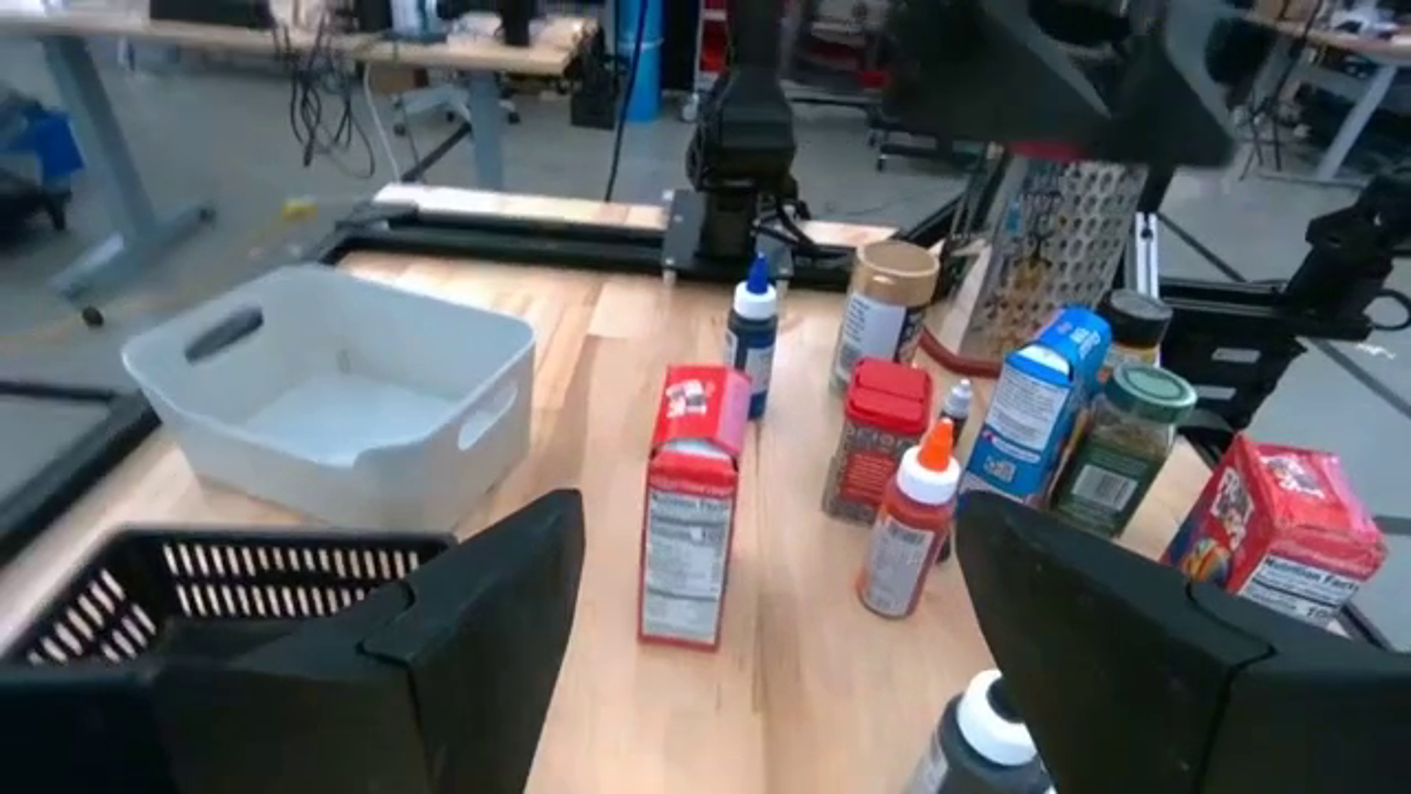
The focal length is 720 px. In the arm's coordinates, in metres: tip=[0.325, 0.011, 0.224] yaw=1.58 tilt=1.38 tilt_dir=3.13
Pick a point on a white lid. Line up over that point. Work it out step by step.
White lid: pixel (997, 737)
Going straight down, the gripper lands: below the picture
Error right in the picture ~ 0.095 m
Error up in the picture ~ 0.060 m
Picture right, in the arm's axes = (cos(yaw), sin(yaw)) = (cos(1.58), sin(1.58)) = (-0.009, 1.000)
Picture up, in the arm's axes = (-sin(yaw), cos(yaw)) = (-1.000, -0.009)
Move = error right * picture right + error up * picture up = 0.095 * (-0.009, 1.000) + 0.060 * (-1.000, -0.009) = (-0.061, 0.094) m
Target = tip + move = (0.325, 0.011) + (-0.061, 0.094) = (0.264, 0.105) m
Distance to move = sqrt((-0.061)**2 + 0.094**2) = 0.112 m
Lined up already (within 0.02 m)? 0.112 >= 0.02, so no
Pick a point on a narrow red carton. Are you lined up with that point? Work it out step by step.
Narrow red carton: pixel (702, 415)
Going straight down, the gripper lands: below the picture
Error right in the picture ~ -0.007 m
Error up in the picture ~ 0.173 m
Picture right, in the arm's axes = (cos(yaw), sin(yaw)) = (cos(1.58), sin(1.58)) = (-0.009, 1.000)
Picture up, in the arm's axes = (-sin(yaw), cos(yaw)) = (-1.000, -0.009)
Move = error right * picture right + error up * picture up = -0.007 * (-0.009, 1.000) + 0.173 * (-1.000, -0.009) = (-0.173, -0.009) m
Target = tip + move = (0.325, 0.011) + (-0.173, -0.009) = (0.152, 0.002) m
Distance to move = sqrt((-0.173)**2 + (-0.009)**2) = 0.173 m
Lined up (within 0.02 m)? 0.173 >= 0.02, so no
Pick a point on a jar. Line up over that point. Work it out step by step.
Jar: pixel (1143, 404)
Going straight down, the gripper lands: below the picture
Error right in the picture ~ 0.237 m
Error up in the picture ~ 0.251 m
Picture right, in the arm's axes = (cos(yaw), sin(yaw)) = (cos(1.58), sin(1.58)) = (-0.009, 1.000)
Picture up, in the arm's axes = (-sin(yaw), cos(yaw)) = (-1.000, -0.009)
Move = error right * picture right + error up * picture up = 0.237 * (-0.009, 1.000) + 0.251 * (-1.000, -0.009) = (-0.253, 0.235) m
Target = tip + move = (0.325, 0.011) + (-0.253, 0.235) = (0.072, 0.246) m
Distance to move = sqrt((-0.253)**2 + 0.235**2) = 0.345 m
Lined up already (within 0.02 m)? 0.345 >= 0.02, so no
